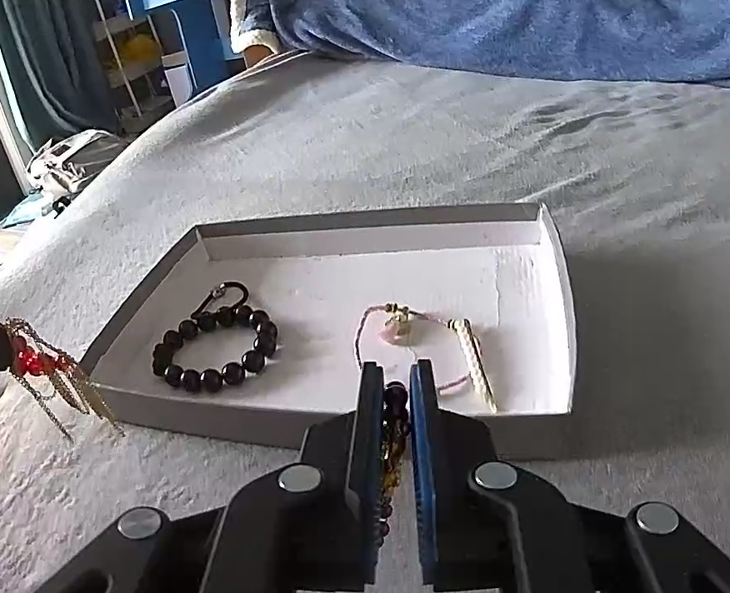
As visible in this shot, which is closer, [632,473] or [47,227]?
[632,473]

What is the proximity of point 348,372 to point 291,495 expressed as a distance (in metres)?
0.229

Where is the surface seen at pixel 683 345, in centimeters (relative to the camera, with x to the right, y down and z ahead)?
(19.1, 3.3, 26.6)

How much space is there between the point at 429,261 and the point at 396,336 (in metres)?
0.083

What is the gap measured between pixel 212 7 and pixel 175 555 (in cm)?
219.0

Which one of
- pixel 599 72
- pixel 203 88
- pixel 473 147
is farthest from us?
pixel 203 88

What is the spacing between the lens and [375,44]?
921mm

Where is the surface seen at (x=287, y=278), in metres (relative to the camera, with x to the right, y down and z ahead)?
(-0.060, -0.014, 0.399)

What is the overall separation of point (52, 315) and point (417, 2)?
0.841 m

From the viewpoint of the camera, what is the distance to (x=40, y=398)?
318mm

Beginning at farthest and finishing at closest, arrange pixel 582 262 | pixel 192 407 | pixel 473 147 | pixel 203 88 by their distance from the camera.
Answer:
pixel 203 88
pixel 473 147
pixel 582 262
pixel 192 407

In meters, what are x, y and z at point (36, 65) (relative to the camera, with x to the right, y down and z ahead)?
(-1.287, -0.854, 1.536)

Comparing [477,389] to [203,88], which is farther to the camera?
[203,88]

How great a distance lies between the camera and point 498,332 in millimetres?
307

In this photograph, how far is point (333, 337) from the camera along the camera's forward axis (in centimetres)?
33.5

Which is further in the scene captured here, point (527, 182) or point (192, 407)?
point (527, 182)

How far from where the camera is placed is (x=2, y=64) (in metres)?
1.446

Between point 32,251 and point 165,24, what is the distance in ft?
6.195

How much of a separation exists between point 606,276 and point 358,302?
17.6cm

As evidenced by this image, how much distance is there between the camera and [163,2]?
1.448 m

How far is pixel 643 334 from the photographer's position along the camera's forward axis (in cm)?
28.2

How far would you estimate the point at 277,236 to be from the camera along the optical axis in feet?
1.361

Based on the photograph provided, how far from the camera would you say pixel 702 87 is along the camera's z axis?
24.73 inches
